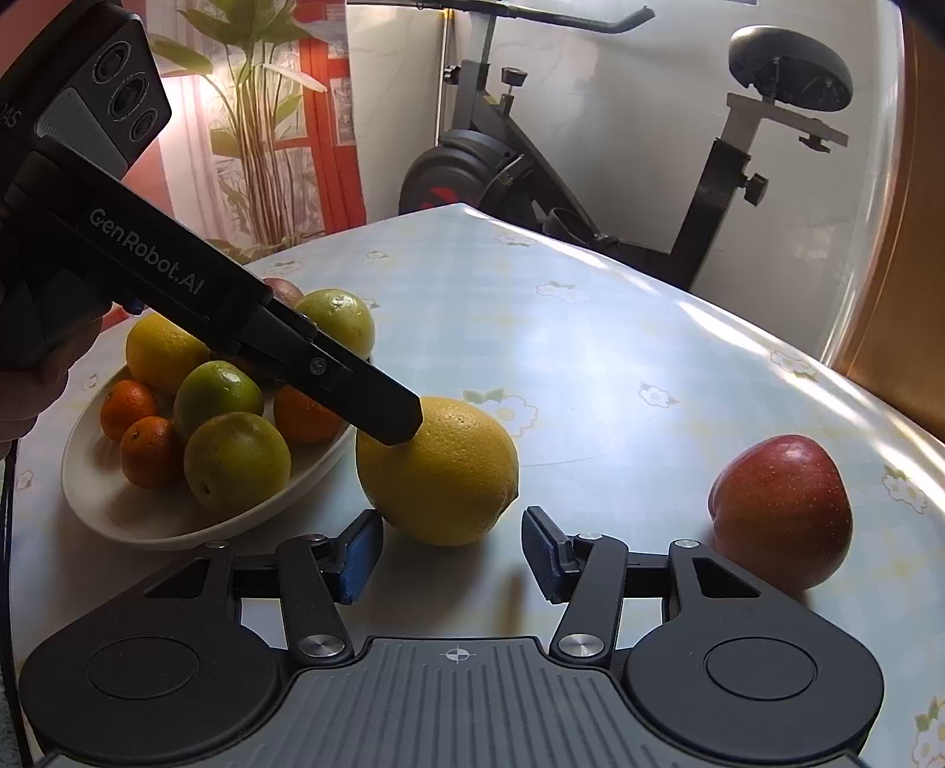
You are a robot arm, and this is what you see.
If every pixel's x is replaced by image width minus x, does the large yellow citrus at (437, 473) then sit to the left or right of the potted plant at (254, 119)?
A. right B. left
B. left
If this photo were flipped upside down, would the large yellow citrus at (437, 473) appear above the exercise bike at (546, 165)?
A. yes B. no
A. yes
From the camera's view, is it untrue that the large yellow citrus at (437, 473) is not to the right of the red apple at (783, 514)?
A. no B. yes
A. no
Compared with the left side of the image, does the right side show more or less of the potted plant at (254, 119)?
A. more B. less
B. less
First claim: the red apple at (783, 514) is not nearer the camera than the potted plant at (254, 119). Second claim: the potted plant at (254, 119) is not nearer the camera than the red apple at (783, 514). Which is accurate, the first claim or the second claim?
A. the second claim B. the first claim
A. the second claim
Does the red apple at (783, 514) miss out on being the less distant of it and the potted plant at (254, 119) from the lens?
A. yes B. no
B. no
